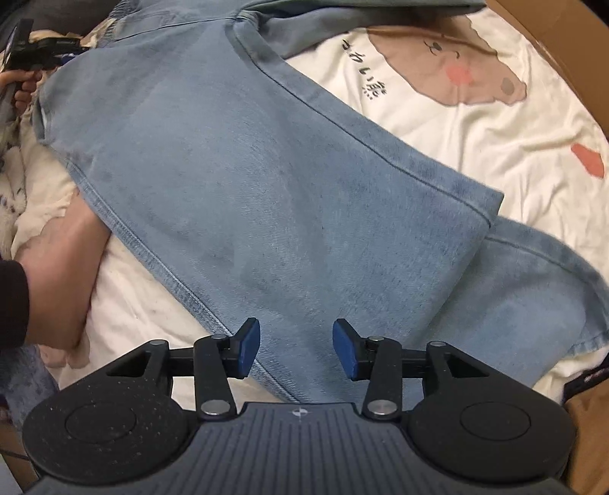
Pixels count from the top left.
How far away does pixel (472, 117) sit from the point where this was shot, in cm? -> 23.3cm
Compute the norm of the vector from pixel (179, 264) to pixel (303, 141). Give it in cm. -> 15.4cm
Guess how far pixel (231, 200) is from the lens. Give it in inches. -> 8.9in
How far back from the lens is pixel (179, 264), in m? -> 0.233m
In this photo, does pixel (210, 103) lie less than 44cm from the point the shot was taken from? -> yes
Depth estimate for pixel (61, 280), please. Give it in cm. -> 21.9cm
